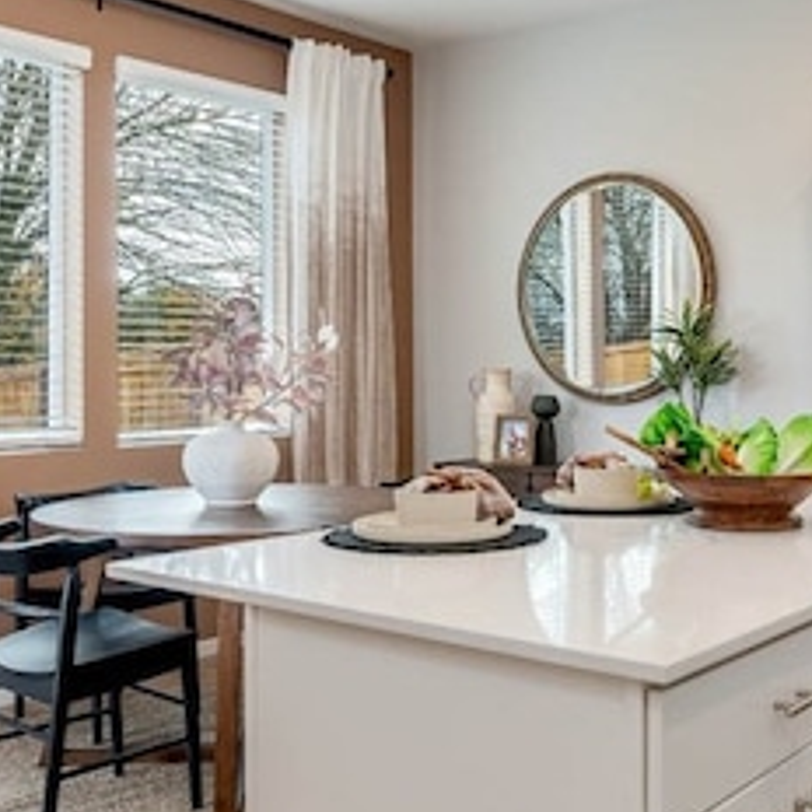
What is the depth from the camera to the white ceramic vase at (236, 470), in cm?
332.8
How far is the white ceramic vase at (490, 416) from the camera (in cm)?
507.4
